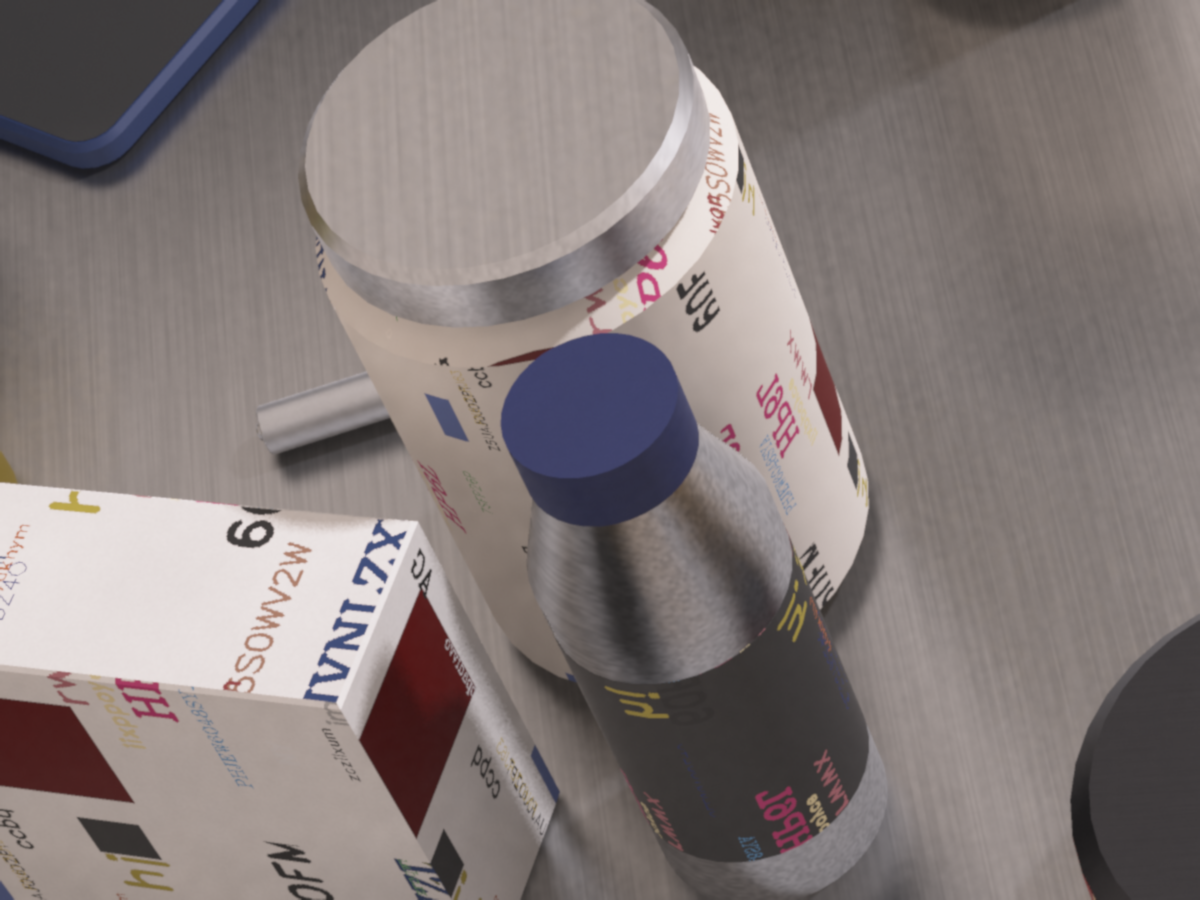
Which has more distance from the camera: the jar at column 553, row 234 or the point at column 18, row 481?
The point at column 18, row 481.
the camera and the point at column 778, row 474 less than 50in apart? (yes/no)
Yes.
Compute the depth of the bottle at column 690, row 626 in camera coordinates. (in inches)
~26.3in.
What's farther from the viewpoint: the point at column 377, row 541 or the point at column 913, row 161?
The point at column 913, row 161.
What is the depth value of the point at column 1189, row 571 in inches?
~29.6in.
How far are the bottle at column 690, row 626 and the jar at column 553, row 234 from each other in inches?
~2.7in.
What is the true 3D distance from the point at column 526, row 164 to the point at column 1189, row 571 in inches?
~6.1in.
